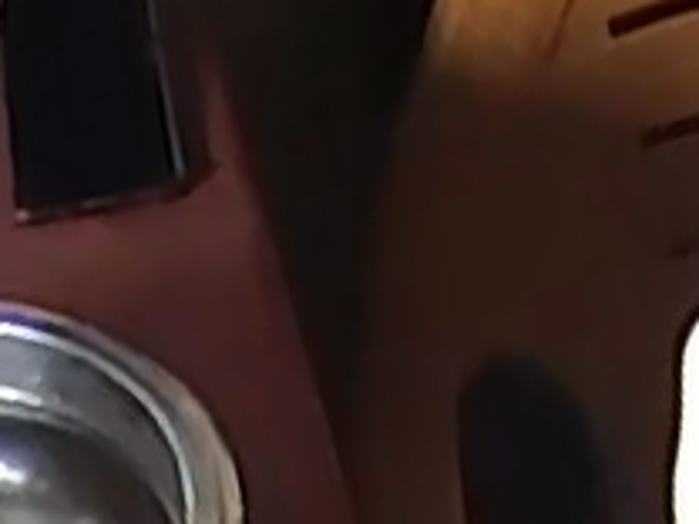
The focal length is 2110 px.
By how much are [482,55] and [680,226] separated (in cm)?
15.5

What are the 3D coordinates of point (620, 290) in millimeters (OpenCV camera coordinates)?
(148, 16, 1195)

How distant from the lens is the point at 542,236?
3.855 feet

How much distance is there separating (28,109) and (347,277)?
0.692 ft

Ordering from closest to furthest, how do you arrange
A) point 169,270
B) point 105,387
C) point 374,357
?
point 105,387 → point 169,270 → point 374,357

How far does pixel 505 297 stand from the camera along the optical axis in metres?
1.170

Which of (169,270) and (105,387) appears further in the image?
(169,270)

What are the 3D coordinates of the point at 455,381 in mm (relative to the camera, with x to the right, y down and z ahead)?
(57, 65, 1167)

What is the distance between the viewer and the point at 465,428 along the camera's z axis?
1170 mm

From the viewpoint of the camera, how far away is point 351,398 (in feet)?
3.760

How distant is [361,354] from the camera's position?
3.751ft

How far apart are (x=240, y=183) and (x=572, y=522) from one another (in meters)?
0.369

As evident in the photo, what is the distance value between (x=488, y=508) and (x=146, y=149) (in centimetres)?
29.3

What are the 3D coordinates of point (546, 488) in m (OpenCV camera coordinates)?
(0.108, 0.126, 1.185)

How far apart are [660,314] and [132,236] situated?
1.304ft

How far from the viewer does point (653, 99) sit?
1188 mm

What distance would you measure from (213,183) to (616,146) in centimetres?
33.9

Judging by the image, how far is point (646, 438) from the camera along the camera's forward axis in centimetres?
121.1

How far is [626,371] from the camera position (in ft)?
3.939

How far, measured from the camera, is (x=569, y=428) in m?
1.190

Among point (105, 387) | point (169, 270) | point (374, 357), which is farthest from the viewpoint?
point (374, 357)

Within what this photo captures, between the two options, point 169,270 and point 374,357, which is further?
point 374,357
